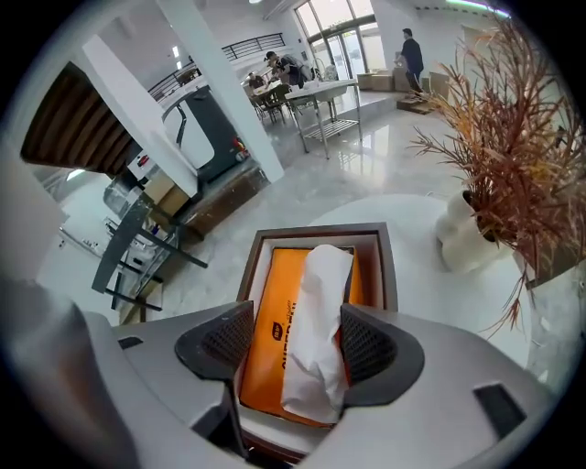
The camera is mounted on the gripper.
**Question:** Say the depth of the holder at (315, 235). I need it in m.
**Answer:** 0.12

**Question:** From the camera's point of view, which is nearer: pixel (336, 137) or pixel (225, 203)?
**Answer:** pixel (225, 203)

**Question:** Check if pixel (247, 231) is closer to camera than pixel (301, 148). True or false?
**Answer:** true

